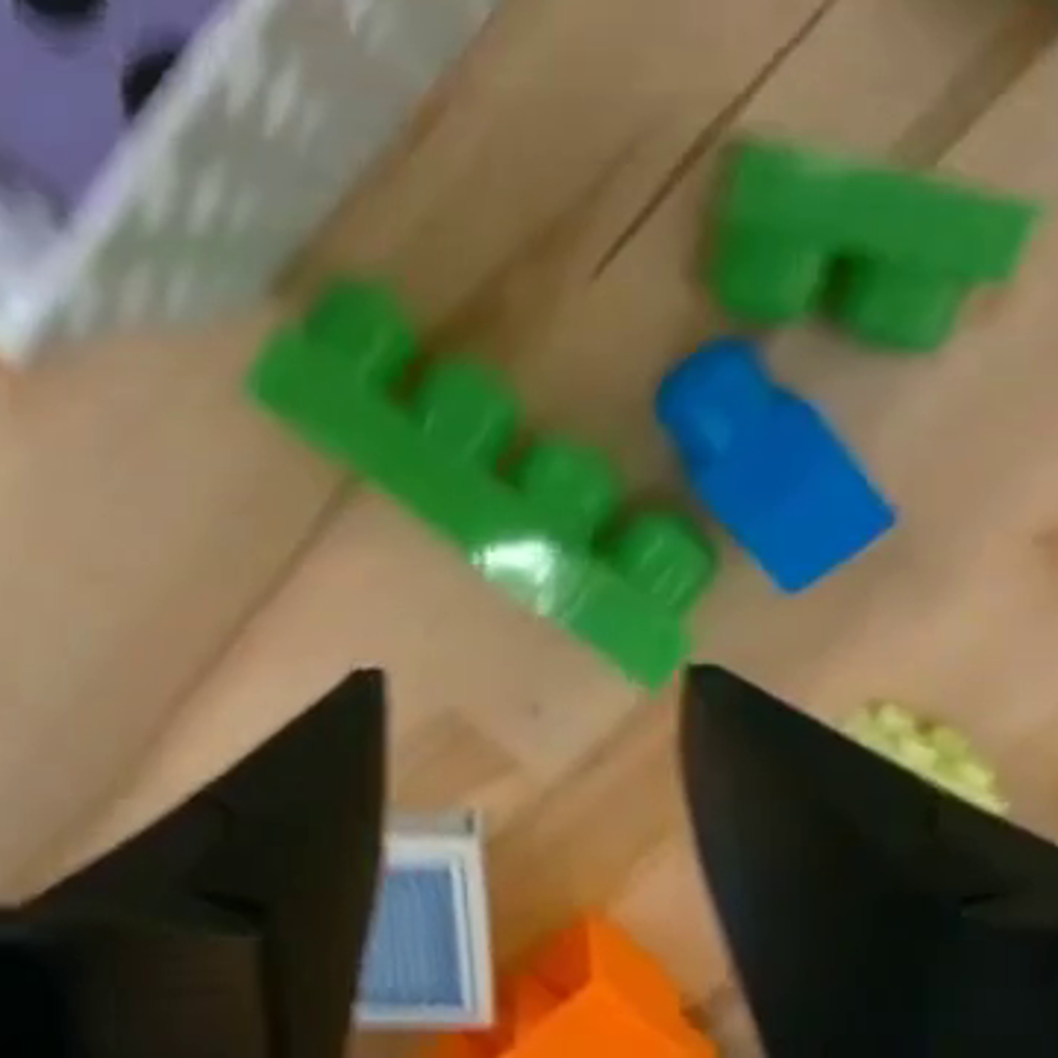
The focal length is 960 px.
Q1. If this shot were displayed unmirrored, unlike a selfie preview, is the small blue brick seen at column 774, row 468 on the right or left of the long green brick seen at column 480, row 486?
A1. Right.

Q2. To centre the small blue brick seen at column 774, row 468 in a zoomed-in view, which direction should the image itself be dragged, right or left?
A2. Left.

